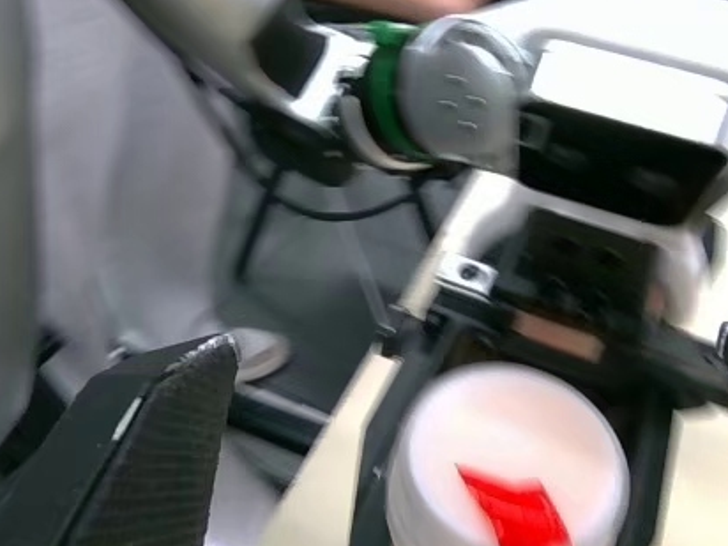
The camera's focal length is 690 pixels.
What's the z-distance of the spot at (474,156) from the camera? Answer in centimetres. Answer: The depth is 29.3 cm.
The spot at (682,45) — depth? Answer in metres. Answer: 0.133 m or so.
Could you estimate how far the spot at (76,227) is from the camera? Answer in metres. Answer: 0.858 m, roughly.
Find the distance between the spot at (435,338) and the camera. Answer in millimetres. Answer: That's 164 mm.
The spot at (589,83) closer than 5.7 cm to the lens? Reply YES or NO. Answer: NO
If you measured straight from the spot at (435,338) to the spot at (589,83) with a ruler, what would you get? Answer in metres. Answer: About 0.066 m.
